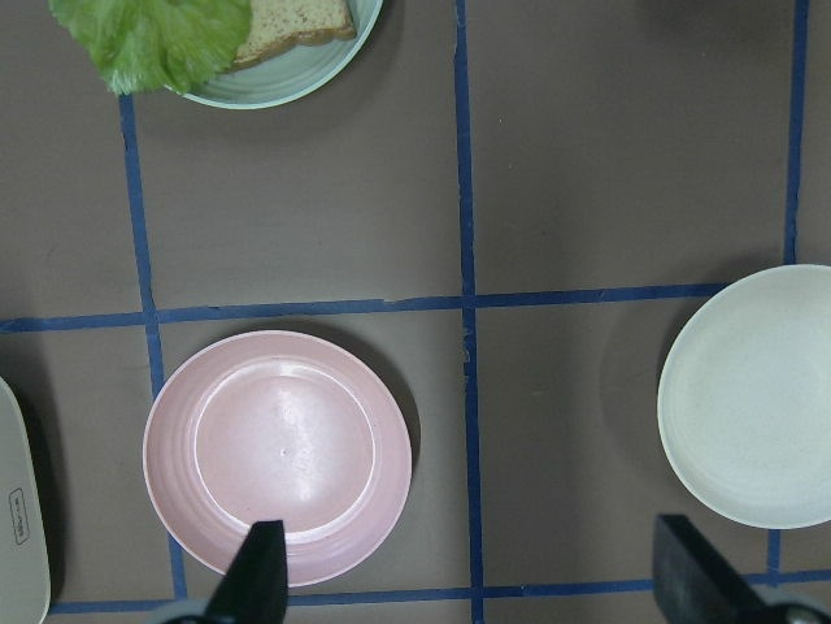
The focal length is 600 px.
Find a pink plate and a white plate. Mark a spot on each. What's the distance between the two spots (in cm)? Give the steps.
Pink plate: pixel (273, 425), depth ≈ 47.5 cm
White plate: pixel (745, 380), depth ≈ 46.4 cm
Offset in the image plane ≈ 36.9 cm
Depth offset = 47.5 - 46.4 = 1.1 cm
Distance = √(offset in the image plane² + depth offset²) = √(36.9² + 1.1²) = 36.9 cm
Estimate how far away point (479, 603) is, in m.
0.499
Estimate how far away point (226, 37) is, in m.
0.405
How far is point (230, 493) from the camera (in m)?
0.481
